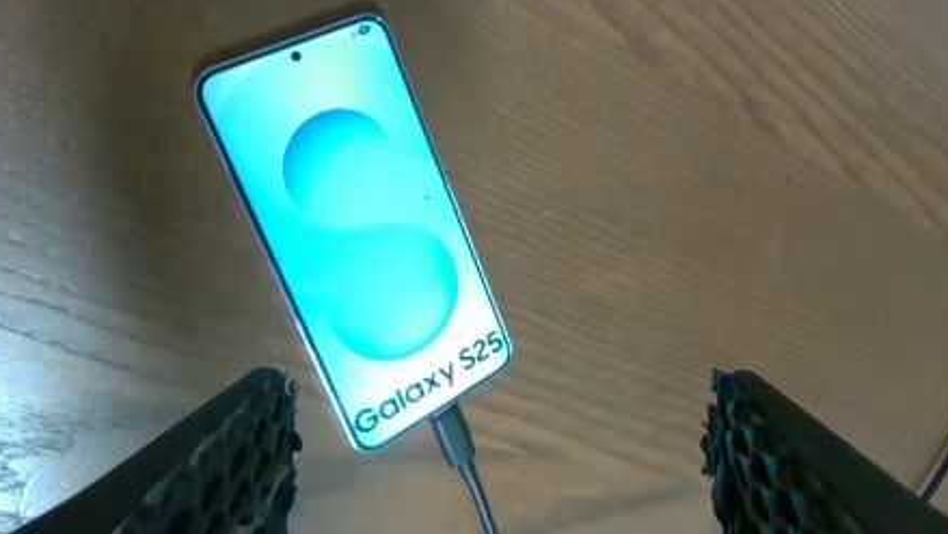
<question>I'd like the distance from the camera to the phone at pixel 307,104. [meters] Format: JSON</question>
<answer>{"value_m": 0.236}</answer>
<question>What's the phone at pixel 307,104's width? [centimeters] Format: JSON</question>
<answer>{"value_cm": 6.8}</answer>
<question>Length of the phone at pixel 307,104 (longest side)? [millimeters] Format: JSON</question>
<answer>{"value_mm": 143}</answer>
